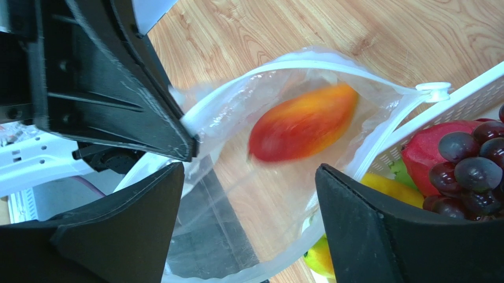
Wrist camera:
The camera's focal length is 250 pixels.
<question>Distance the end effector must still advance to draw even with the white tray near (455, 109)?
[A] 1.9in [B] 5.6in [C] 1.1in [D] 3.3in</question>
<answer>D</answer>
<question>The white tray near (455, 109) sits on which side of the fingers, left or right?
[A] right [B] left</question>
<answer>A</answer>
